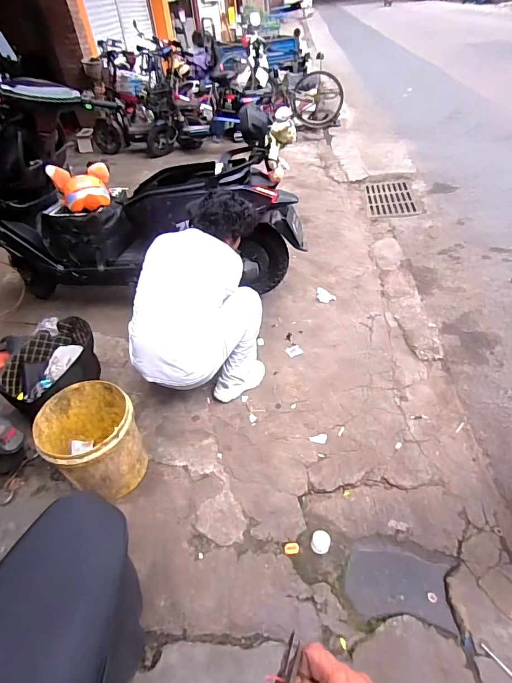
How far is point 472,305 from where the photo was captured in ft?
6.98

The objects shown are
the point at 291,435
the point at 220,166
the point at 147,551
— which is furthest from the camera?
the point at 220,166

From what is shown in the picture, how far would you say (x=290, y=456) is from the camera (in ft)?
5.08

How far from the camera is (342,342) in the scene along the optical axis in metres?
2.01

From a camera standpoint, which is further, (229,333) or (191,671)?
(229,333)

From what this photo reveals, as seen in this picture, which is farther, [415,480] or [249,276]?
[249,276]

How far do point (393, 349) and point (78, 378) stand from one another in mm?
1479

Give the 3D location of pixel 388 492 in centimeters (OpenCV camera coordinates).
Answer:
(48.9, 55.7, 144.9)

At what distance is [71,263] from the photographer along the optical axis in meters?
2.06

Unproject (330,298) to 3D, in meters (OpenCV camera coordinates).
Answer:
(0.421, -0.244, 2.220)

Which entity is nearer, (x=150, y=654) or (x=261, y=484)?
(x=150, y=654)

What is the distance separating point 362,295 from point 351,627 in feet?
5.30

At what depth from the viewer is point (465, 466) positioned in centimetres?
151.1

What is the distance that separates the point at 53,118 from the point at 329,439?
1885 mm

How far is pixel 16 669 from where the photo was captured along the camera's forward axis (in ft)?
2.47

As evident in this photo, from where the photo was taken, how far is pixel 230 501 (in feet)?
4.69

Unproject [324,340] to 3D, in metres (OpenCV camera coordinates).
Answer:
(0.350, -0.004, 2.010)

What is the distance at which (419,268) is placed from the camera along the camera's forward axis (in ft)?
8.11

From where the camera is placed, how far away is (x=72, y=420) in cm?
148.3

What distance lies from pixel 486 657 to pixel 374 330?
1.36 m

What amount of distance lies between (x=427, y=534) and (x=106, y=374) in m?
1.50

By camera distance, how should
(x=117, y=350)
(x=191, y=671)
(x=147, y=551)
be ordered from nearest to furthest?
1. (x=191, y=671)
2. (x=147, y=551)
3. (x=117, y=350)

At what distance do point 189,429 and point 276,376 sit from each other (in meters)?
0.48
